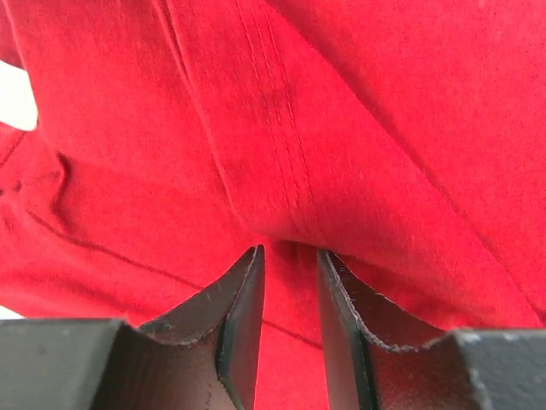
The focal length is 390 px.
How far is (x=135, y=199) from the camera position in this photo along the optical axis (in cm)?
17.8

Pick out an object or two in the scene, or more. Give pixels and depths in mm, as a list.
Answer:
- red t-shirt (364, 86): 131 mm

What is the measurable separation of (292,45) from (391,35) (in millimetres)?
32

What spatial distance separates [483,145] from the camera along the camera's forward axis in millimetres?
127

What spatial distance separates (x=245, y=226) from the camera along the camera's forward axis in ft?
0.493

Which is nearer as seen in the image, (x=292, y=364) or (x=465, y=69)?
(x=465, y=69)

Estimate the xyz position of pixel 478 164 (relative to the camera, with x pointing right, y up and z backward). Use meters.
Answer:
(0.071, 0.014, -0.129)

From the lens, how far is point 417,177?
13.3 centimetres

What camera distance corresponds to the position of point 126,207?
0.180 metres

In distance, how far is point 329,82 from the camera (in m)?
0.130

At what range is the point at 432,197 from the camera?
13.3 cm

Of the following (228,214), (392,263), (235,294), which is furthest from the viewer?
(228,214)

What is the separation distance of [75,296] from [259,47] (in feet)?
0.520

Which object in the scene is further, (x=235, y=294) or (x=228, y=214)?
(x=228, y=214)

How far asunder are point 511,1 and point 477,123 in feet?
0.120

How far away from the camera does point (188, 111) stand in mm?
144

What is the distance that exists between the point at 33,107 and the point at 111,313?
0.104 metres

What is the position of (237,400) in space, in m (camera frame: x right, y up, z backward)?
(-0.008, -0.042, -0.083)
